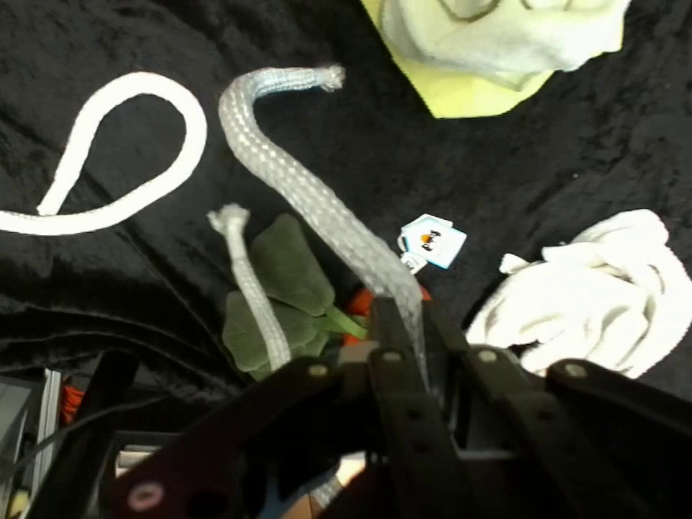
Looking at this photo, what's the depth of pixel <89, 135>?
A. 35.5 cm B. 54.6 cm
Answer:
A
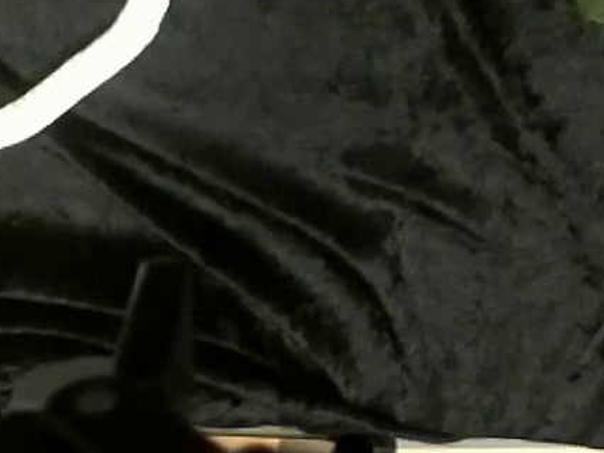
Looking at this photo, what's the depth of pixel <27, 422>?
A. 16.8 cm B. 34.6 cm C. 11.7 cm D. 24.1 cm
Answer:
C
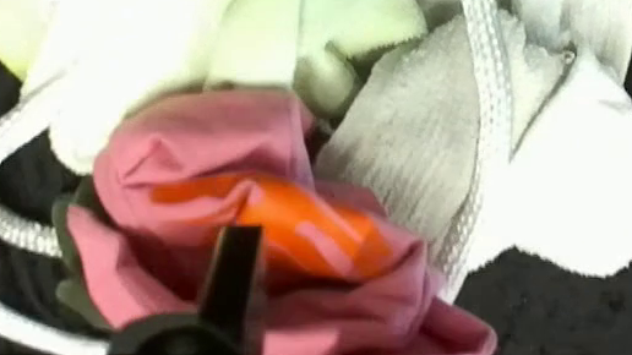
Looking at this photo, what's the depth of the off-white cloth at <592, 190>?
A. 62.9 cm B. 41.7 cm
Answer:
B
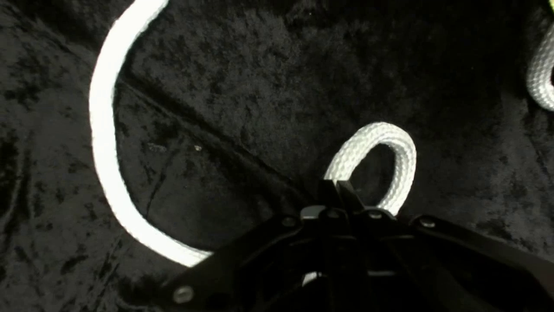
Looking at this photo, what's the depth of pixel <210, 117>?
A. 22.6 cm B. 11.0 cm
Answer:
A
